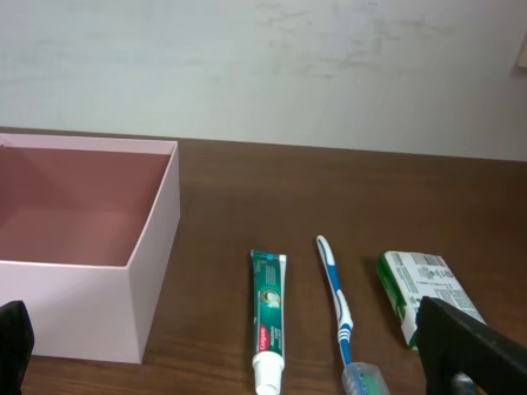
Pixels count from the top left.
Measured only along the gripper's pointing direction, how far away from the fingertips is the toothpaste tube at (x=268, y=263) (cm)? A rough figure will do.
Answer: Around 22 cm.
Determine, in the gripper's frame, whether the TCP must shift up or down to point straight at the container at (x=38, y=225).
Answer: Down.
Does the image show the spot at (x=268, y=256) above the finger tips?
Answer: Yes.
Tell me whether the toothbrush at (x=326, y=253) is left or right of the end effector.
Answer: Right.
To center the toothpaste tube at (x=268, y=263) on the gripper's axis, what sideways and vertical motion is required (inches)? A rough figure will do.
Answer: Right by 2 in, down by 6 in.
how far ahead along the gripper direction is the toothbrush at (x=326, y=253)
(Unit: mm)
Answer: Around 236 mm.
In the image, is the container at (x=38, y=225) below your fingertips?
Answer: No.
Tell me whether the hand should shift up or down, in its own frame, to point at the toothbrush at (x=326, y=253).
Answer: Down.
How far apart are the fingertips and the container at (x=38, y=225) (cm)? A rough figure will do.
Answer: Around 38 cm.
